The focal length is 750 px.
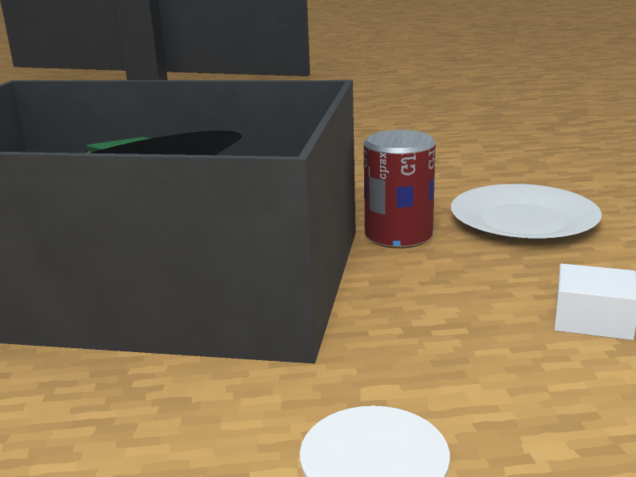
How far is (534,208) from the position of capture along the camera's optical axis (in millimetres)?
866

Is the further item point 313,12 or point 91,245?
point 313,12

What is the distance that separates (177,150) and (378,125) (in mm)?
641

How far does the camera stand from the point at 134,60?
110.8cm

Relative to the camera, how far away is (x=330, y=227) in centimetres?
65.0

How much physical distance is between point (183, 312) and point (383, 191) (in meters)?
0.264

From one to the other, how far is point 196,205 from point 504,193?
46.0 cm

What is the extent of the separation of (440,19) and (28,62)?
1.441m

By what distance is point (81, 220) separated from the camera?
1.902 ft

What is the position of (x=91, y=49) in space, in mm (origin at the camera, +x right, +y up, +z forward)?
(-348, 291, 1154)

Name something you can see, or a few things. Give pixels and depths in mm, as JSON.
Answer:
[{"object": "plate", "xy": [526, 211], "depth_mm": 860}, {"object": "monitor", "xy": [160, 36], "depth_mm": 1101}, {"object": "can", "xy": [399, 188], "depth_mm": 758}, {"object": "block", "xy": [596, 301], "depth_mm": 606}]

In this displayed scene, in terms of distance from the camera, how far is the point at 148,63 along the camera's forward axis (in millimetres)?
1103

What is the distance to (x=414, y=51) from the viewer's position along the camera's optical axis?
1.829 m

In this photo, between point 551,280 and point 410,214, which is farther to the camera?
point 410,214

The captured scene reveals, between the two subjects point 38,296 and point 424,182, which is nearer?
point 38,296

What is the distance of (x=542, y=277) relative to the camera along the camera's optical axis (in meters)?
0.717

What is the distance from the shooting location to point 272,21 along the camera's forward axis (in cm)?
104.5

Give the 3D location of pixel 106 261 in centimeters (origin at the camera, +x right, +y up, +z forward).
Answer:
(-16.7, -1.9, 59.1)
